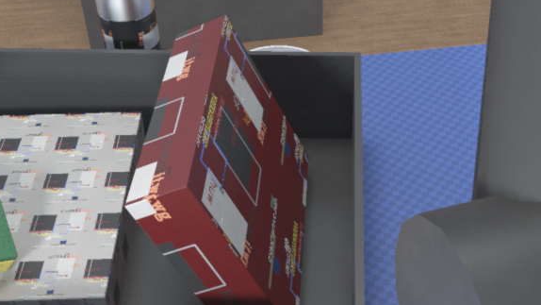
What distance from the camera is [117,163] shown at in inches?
35.28

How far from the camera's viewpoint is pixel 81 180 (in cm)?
87.7

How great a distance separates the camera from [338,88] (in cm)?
96.2

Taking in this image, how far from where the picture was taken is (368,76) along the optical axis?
111.5cm

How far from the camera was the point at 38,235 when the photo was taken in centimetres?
81.5

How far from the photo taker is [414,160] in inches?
38.41

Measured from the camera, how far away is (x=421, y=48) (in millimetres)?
2408

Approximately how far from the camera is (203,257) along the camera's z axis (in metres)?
0.69

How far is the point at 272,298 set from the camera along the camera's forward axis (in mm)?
724
